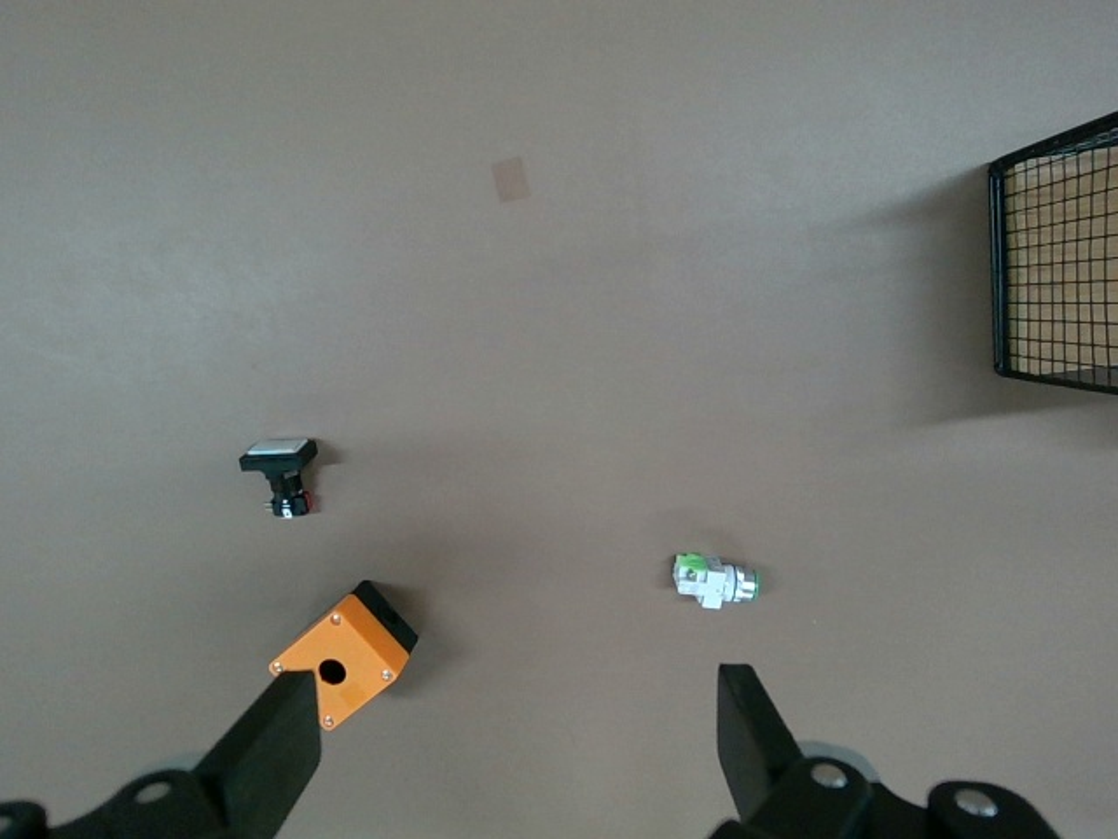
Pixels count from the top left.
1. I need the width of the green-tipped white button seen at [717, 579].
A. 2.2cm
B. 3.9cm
B. 3.9cm
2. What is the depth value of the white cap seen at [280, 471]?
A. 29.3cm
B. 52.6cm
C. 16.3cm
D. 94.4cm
B. 52.6cm
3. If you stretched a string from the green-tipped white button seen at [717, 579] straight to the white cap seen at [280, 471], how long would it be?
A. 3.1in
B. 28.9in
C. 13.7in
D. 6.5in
C. 13.7in
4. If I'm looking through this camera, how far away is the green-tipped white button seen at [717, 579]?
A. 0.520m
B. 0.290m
A. 0.520m
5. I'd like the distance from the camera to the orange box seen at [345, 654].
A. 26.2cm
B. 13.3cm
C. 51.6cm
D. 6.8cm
C. 51.6cm
